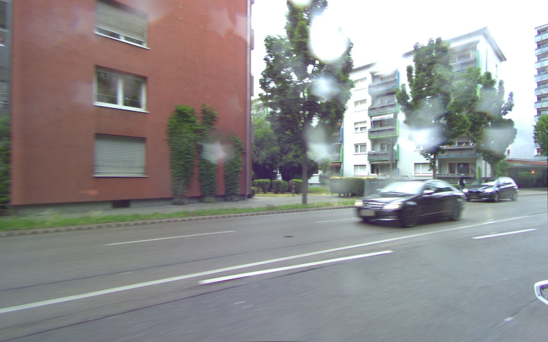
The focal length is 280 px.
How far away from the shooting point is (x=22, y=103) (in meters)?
9.71

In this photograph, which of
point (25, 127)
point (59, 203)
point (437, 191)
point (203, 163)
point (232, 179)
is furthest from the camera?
point (232, 179)

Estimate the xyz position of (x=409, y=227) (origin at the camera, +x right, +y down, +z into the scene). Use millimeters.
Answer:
(3710, 1453, 7804)

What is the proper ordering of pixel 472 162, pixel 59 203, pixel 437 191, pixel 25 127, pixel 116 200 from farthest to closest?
1. pixel 472 162
2. pixel 116 200
3. pixel 59 203
4. pixel 25 127
5. pixel 437 191

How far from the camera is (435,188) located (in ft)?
30.3

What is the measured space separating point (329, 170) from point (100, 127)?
3206cm

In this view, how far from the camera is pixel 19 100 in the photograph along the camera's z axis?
9636 millimetres

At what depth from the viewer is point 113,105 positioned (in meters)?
11.8

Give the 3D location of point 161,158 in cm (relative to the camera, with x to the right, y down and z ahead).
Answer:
(-530, -64, 1299)

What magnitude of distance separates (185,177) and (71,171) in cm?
450

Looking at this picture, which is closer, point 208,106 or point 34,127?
point 34,127

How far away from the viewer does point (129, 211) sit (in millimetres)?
9921

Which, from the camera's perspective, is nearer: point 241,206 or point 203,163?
point 241,206

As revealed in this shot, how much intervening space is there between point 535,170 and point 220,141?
46.4 m

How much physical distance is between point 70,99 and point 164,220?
593cm

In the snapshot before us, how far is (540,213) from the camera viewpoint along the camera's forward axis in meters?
10.9

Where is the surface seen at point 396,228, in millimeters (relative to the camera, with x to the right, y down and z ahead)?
(3282, 1463, 7668)

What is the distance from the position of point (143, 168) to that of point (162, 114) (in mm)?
2497

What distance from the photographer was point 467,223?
8.58 meters

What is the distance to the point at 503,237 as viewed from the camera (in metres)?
6.64

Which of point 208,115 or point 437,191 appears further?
point 208,115

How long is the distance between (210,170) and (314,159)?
47.5 feet

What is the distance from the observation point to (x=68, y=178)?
10.6 metres
